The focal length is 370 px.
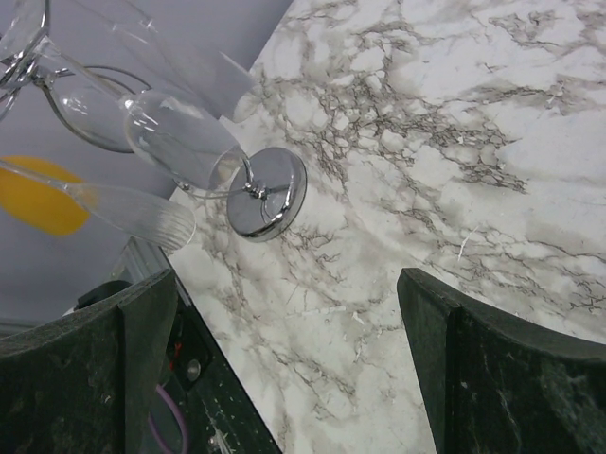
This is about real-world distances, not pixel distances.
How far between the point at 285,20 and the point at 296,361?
592mm

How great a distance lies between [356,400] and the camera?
0.382 metres

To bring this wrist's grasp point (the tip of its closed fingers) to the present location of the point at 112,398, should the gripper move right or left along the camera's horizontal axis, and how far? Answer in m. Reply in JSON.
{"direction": "left", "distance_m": 0.043}

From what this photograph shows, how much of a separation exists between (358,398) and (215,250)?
32.9 cm

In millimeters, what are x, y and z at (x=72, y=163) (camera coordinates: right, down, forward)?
(-412, -116, 654)

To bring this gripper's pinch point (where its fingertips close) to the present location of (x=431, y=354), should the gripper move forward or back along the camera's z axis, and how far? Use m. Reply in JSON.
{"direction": "back", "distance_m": 0.037}

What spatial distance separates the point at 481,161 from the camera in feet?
1.237

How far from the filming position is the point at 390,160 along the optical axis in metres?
0.446

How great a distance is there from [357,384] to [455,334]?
0.322 meters

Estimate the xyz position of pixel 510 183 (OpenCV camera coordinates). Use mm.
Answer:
(197, -44, 353)

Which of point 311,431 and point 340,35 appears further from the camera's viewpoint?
point 340,35

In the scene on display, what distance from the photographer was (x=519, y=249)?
33.2 cm

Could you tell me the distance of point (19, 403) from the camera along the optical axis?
6.5 centimetres

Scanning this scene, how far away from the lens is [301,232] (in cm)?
49.8

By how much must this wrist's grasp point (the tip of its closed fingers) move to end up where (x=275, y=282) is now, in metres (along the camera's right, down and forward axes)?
(-0.033, 0.053, 0.351)

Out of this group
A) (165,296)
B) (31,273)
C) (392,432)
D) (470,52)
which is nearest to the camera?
(165,296)

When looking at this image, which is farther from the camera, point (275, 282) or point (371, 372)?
point (275, 282)

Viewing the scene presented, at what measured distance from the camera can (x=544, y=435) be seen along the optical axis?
2.57 inches

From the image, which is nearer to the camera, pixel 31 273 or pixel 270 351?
pixel 270 351

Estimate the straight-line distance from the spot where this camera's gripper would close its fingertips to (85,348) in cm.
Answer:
7.8

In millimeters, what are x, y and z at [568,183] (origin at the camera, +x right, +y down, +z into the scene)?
(231, -39, 323)

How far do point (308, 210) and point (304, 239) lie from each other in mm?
41

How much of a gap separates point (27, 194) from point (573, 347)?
1.659ft

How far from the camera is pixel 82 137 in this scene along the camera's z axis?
400mm

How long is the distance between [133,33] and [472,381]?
713mm

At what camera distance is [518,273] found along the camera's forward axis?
326 millimetres

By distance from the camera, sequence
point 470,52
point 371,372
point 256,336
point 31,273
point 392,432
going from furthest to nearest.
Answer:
point 31,273 > point 256,336 > point 470,52 > point 371,372 > point 392,432
